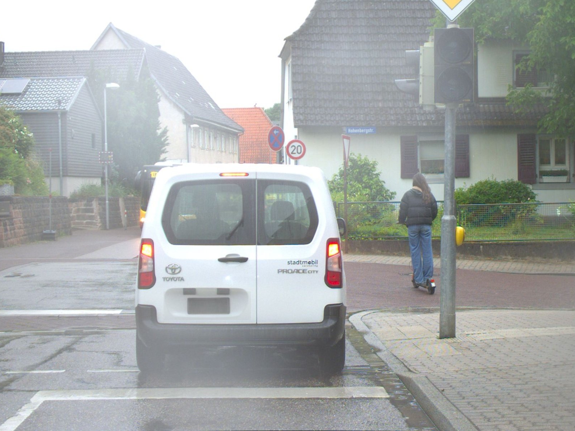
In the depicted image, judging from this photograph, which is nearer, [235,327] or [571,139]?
[235,327]

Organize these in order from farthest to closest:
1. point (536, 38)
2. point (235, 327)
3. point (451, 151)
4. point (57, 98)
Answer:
point (57, 98)
point (451, 151)
point (536, 38)
point (235, 327)

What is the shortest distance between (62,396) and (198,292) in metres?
1.37

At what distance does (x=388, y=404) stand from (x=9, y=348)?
492cm

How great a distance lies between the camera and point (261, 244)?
998cm

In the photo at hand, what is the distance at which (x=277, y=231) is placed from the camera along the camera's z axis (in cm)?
1005

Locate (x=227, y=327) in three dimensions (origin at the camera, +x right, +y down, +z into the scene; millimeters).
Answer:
(-484, 901, 9969)

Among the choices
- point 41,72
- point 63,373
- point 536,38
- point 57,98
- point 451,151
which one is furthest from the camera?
point 41,72

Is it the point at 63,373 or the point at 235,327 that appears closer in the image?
the point at 235,327

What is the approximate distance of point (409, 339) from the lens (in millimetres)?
12899

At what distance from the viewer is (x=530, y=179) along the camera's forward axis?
3662cm

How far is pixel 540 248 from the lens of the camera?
26.1 meters

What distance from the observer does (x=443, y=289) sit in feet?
62.1

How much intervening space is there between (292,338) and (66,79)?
159 feet

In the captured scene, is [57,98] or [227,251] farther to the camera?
[57,98]

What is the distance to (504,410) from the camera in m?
8.10

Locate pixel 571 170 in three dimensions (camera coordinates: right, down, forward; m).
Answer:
(8.48, -1.32, 36.67)

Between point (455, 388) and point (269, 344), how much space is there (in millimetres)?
1658

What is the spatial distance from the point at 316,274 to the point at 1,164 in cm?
3001

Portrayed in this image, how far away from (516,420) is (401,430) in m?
0.76

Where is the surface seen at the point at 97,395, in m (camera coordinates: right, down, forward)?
(-1.44, 1.36, 9.37)

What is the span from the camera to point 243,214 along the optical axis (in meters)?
10.0

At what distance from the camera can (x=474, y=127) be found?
1423 inches
